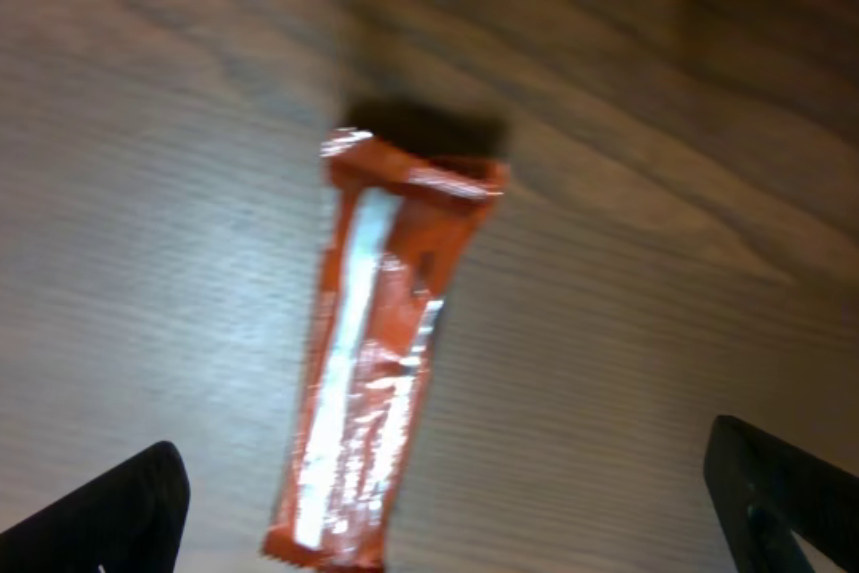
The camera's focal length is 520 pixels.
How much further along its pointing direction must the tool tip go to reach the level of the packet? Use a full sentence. Only counting the approach direction, the packet is forward of the fingertip plane by 2.7 inches.
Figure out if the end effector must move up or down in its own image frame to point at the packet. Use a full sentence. In the wrist camera frame, the gripper points at the packet by going up.
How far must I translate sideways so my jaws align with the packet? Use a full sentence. Relative to the jaws, the side-to-side position of the packet is 0.2 inches left.
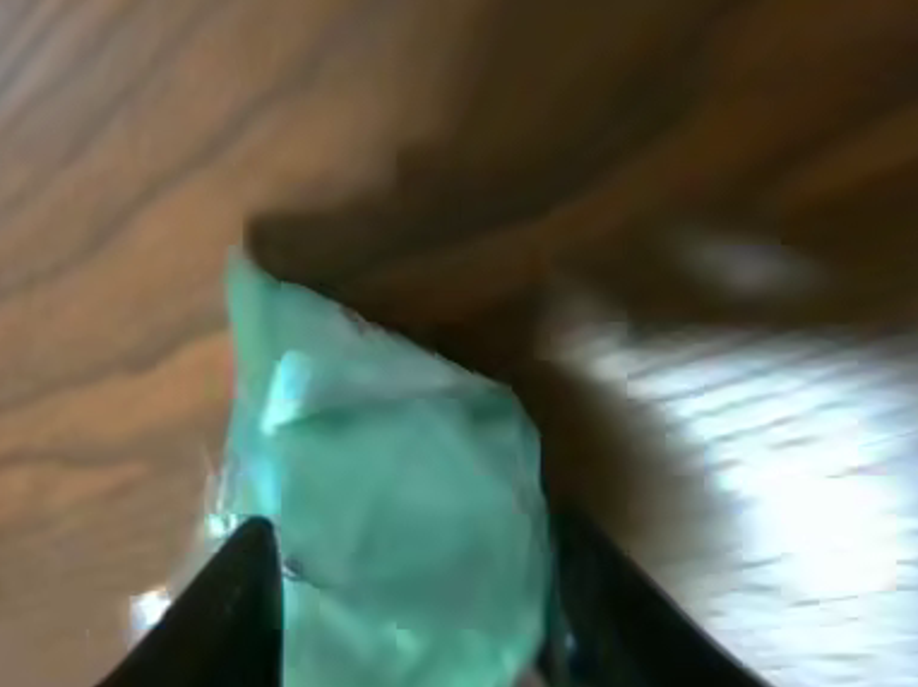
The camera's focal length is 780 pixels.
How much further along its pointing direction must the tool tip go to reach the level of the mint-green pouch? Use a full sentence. Only counting the approach direction, the mint-green pouch is forward of the fingertip plane by 0.8 inches.
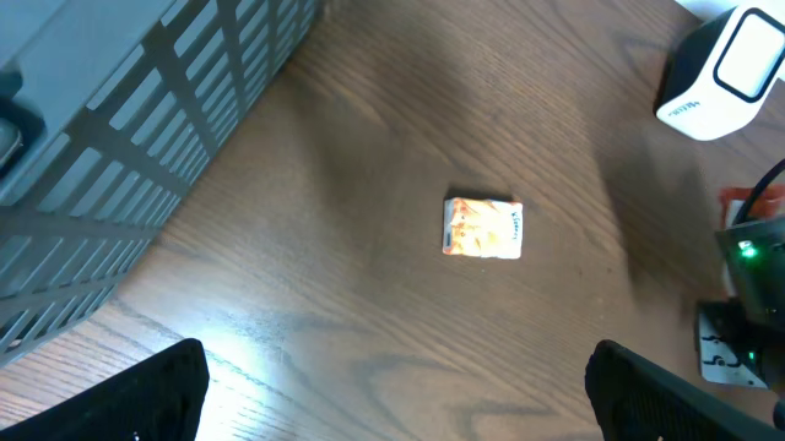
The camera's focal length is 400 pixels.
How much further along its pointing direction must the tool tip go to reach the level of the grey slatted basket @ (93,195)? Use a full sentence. Only counting the approach direction, the grey slatted basket is forward of the fingertip plane by 3.6 inches.
